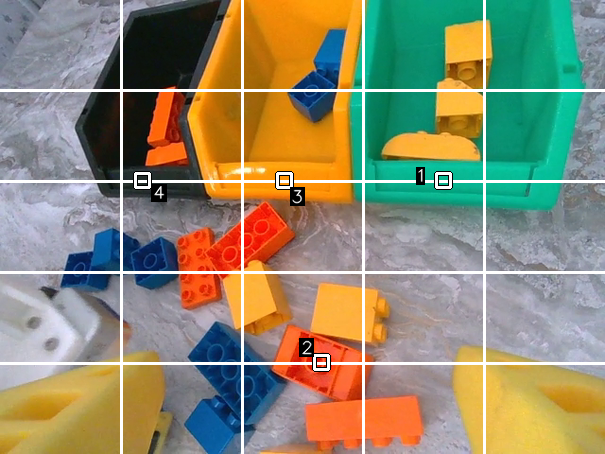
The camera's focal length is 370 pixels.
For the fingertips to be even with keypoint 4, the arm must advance 240 millimetres.
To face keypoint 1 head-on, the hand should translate 87 millimetres to the right and 1 millimetre up.
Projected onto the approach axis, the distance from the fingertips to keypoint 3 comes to 190 millimetres.
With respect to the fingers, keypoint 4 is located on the left.
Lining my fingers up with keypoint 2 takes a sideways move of 11 millimetres to the right.
